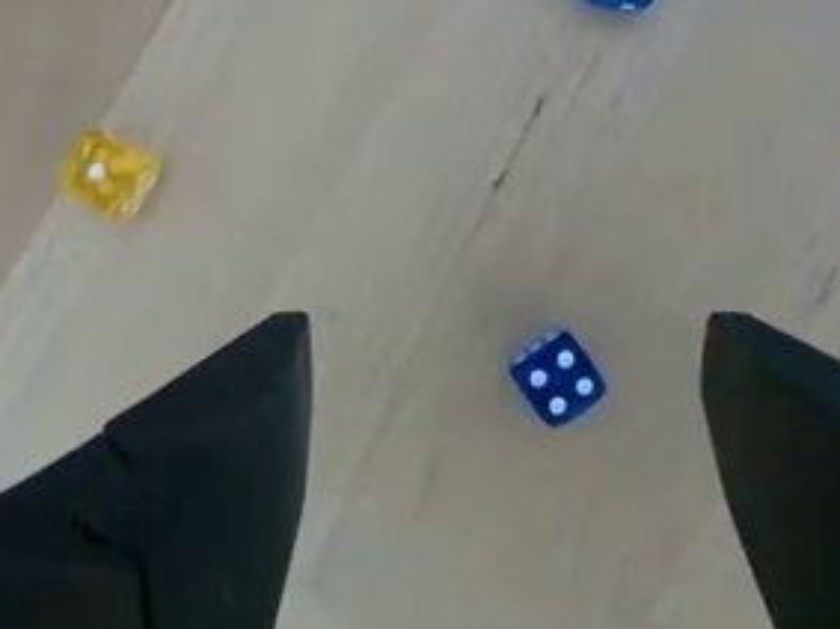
Prompt: Could the gripper sweep through the whole right half of the photo and hit the small blue die near column 556, row 381?
Response: yes

Prompt: Which side edge, left or right, would the small blue die near column 556, row 381 leave the frame through if it took the longest horizontal path out?
Response: left

